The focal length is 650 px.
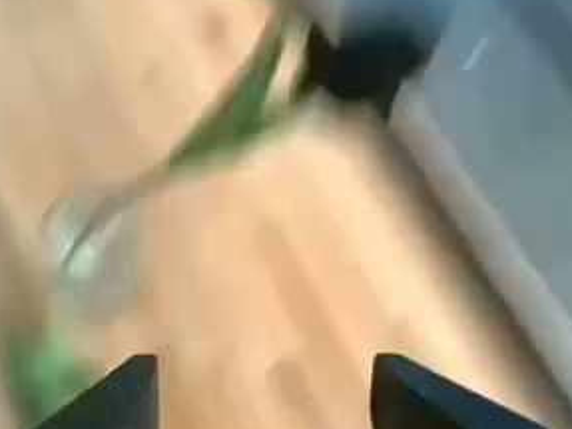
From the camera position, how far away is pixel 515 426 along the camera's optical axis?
80mm

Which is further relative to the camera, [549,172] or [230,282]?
[549,172]

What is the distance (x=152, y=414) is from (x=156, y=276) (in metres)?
0.386

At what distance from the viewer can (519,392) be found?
484 mm

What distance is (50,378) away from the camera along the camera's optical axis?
0.416 m

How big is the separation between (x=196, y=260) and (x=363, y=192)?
0.151 m

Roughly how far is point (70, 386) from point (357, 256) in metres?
0.235

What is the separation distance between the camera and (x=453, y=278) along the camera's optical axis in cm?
51.8

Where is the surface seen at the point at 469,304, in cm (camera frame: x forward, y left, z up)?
(51.0, -13.8, -7.0)

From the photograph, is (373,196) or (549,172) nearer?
(373,196)

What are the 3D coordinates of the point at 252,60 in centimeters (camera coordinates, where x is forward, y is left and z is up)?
(58.2, 3.2, 13.3)

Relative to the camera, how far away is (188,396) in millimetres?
431

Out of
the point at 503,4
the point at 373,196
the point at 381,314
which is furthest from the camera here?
the point at 503,4

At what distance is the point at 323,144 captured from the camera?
0.555 metres

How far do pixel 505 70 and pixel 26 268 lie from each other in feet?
5.783

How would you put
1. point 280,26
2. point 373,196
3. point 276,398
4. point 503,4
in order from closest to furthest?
1. point 276,398
2. point 373,196
3. point 280,26
4. point 503,4

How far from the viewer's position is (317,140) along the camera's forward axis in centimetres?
55.6

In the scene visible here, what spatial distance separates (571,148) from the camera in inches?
73.70

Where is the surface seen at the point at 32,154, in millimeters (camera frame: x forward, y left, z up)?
(494, 199, 47)

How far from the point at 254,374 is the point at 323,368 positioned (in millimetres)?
51

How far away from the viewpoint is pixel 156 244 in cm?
48.0

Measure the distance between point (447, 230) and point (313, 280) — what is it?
0.122 metres

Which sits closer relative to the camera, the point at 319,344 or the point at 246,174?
the point at 319,344
